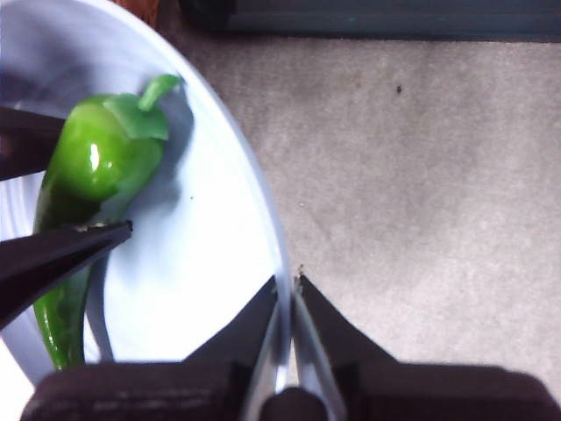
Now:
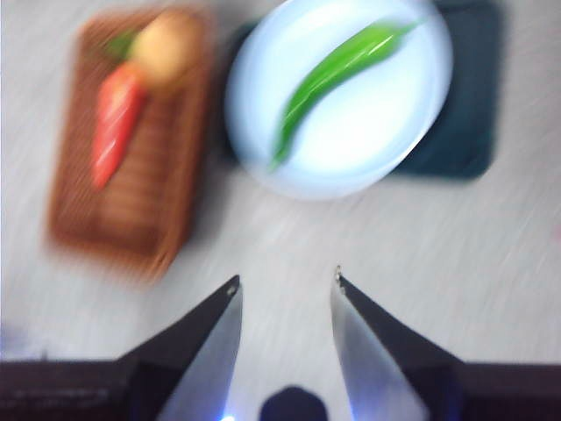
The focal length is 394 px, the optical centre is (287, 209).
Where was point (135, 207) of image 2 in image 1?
hidden
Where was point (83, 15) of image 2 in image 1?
out of view
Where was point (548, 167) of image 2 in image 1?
out of view
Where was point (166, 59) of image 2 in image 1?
out of view
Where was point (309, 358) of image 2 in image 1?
hidden
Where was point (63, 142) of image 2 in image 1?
out of view
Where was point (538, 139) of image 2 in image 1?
out of view
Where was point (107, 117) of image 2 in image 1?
out of view
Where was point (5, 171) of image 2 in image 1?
out of view
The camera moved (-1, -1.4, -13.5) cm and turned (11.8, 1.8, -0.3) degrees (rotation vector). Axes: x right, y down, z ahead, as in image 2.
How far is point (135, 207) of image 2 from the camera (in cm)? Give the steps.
In image 1: hidden, so can't triangulate
Estimated depth ≈ 46.8 cm
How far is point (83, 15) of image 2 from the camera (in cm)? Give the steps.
In image 1: out of view, so can't triangulate
Estimated depth ≈ 55.3 cm
